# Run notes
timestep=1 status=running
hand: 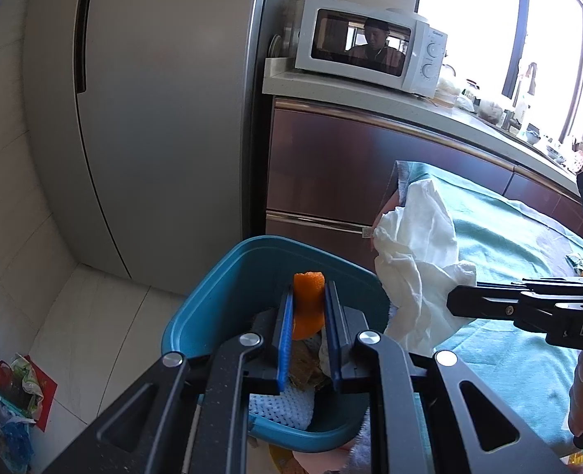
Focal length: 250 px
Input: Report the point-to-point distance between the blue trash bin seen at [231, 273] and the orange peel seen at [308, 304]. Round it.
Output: Approximately 17 cm
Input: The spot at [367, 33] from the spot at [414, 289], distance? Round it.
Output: Approximately 74 cm
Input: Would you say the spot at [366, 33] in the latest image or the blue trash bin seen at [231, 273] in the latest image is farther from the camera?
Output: The spot at [366, 33] in the latest image
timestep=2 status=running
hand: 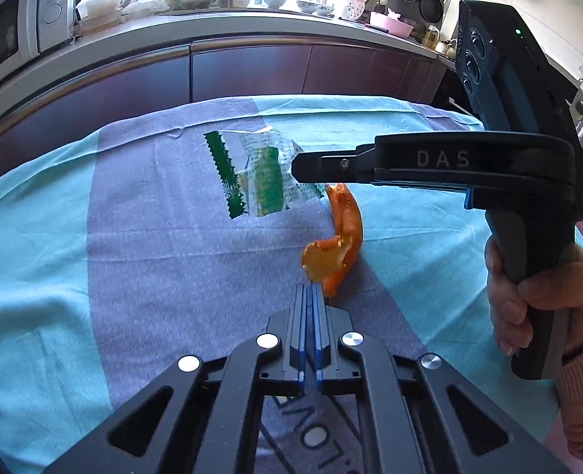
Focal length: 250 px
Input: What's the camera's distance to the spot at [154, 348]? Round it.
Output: Approximately 10 cm
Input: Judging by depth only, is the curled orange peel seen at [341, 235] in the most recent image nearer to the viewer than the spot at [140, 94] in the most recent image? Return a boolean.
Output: True
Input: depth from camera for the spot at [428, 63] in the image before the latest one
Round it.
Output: Approximately 55 cm
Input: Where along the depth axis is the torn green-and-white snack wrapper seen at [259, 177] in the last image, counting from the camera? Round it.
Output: Approximately 15 cm
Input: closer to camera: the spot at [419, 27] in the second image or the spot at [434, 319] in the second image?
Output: The spot at [434, 319] in the second image
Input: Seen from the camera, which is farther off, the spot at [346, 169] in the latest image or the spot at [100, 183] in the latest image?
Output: The spot at [100, 183] in the latest image
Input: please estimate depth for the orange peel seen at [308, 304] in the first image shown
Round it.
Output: Approximately 12 cm
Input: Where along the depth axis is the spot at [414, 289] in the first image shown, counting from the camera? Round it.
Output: Approximately 13 cm
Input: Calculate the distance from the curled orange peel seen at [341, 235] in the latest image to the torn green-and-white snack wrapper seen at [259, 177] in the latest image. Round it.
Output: Approximately 6 cm
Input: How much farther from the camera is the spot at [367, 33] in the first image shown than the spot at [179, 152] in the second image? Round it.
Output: 34 cm
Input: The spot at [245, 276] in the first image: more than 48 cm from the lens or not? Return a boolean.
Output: False
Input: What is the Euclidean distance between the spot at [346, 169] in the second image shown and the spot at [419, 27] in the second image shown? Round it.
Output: Approximately 195 cm
